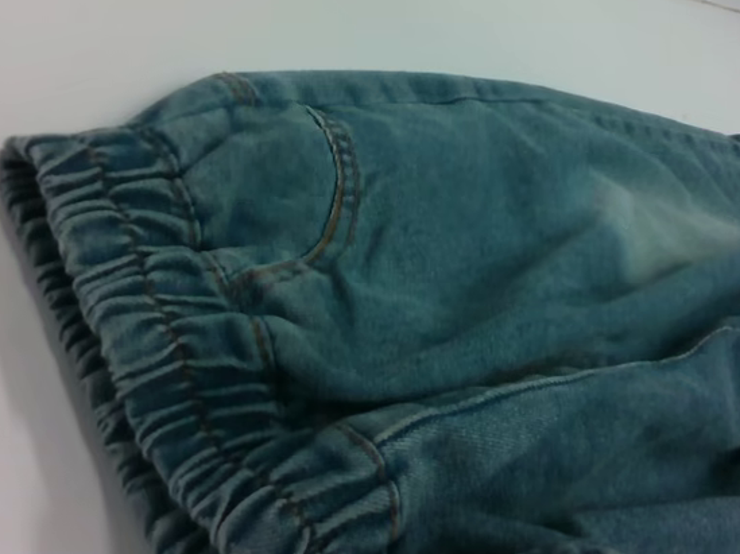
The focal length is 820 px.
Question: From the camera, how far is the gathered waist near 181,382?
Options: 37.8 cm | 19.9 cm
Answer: 19.9 cm

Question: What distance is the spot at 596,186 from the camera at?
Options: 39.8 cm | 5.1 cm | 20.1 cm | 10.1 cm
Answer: 39.8 cm

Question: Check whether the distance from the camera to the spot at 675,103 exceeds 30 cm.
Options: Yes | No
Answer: Yes

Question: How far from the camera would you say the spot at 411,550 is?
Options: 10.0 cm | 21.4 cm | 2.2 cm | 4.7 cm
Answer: 21.4 cm

